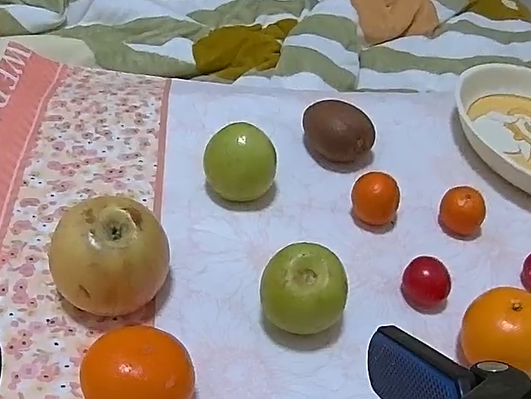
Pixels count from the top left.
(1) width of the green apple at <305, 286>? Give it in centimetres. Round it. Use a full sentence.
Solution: The width of the green apple at <305, 286> is 5 cm.
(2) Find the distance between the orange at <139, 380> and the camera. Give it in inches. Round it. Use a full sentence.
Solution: From the lens, the orange at <139, 380> is about 11 in away.
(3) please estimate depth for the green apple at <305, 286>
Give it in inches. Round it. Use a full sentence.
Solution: From where the picture was taken, the green apple at <305, 286> is about 12 in away.
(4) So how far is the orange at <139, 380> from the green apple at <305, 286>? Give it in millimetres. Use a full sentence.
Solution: Taking depth into account, the orange at <139, 380> and the green apple at <305, 286> are 105 mm apart.
